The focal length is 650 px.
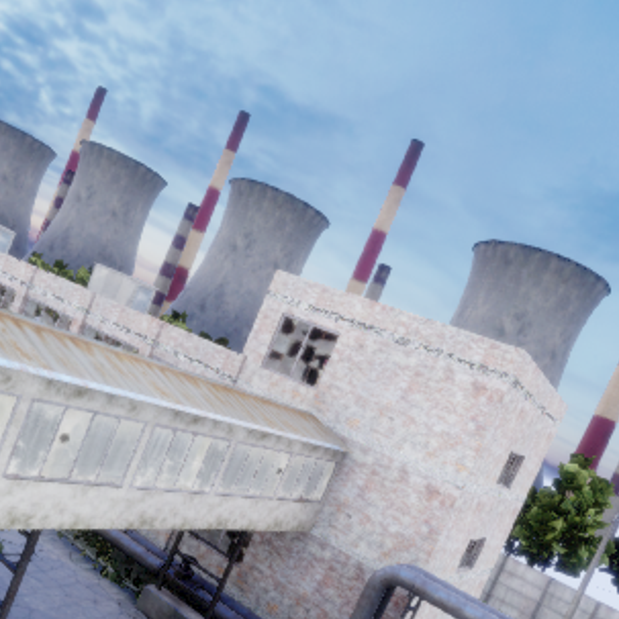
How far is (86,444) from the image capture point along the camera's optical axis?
1678 cm

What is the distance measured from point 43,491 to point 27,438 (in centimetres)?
410

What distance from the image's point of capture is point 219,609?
1970 cm

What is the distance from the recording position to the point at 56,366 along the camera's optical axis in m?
11.3

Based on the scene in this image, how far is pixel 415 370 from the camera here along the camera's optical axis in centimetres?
2145

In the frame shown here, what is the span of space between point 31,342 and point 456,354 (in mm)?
13512

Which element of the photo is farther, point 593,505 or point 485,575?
point 593,505

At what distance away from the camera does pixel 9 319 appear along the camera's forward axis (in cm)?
1175

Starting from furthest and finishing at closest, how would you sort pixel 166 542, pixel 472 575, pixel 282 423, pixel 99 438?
pixel 472 575 → pixel 166 542 → pixel 282 423 → pixel 99 438

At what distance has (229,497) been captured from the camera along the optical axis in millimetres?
16712

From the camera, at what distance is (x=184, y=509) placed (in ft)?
50.0

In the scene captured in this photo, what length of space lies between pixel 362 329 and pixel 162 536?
10945mm

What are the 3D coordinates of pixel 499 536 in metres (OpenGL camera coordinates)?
(7.98, -9.65, -26.82)

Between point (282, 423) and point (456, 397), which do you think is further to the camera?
point (456, 397)

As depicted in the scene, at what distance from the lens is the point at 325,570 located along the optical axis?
2070 cm

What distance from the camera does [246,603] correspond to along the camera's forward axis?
21.6 m

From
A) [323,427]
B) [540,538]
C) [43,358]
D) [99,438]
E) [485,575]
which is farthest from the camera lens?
[540,538]

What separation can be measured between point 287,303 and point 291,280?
0.85 metres

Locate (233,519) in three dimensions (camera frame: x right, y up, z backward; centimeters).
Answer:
(-209, -584, -1719)

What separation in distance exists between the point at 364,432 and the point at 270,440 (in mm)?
5002

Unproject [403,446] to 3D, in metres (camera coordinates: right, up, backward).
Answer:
(3.00, -4.51, -20.85)

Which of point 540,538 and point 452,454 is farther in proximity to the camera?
point 540,538

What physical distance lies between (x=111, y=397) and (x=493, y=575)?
119 feet
